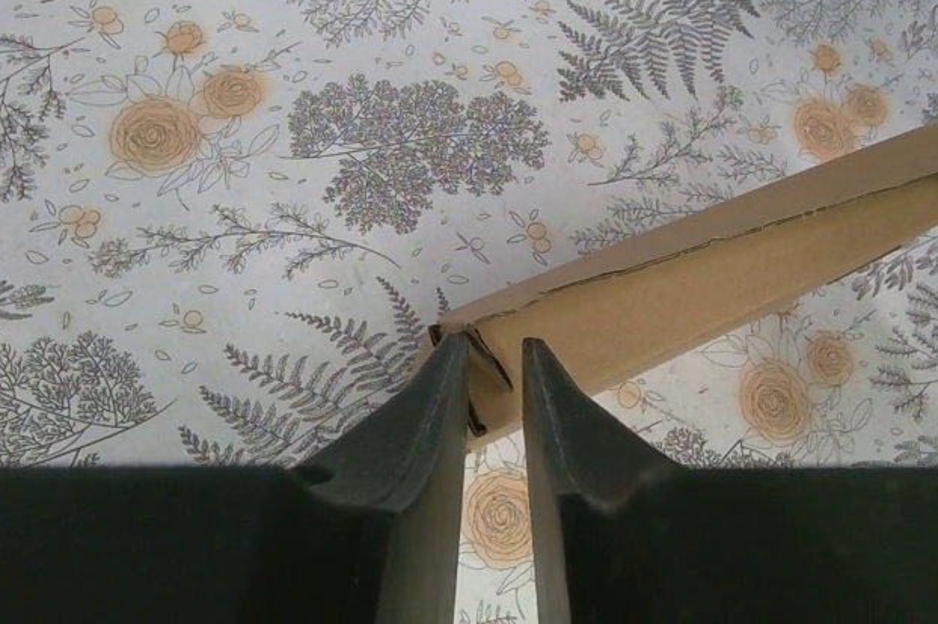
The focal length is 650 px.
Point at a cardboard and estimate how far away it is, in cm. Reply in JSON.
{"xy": [640, 300], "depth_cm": 17.6}
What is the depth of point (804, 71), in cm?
40.2
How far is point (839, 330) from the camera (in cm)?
34.5
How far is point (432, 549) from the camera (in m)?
0.070
